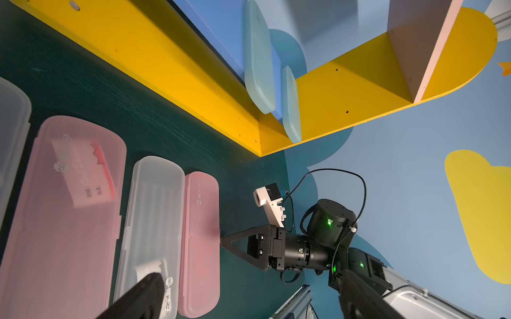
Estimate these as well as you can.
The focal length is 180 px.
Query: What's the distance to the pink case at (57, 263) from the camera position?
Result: Its depth is about 16.2 cm.
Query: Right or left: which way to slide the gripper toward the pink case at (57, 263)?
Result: It's left for the pink case at (57, 263).
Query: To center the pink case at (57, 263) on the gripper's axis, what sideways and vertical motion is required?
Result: It's 17.8 cm to the left and 5.3 cm down in the gripper's frame.
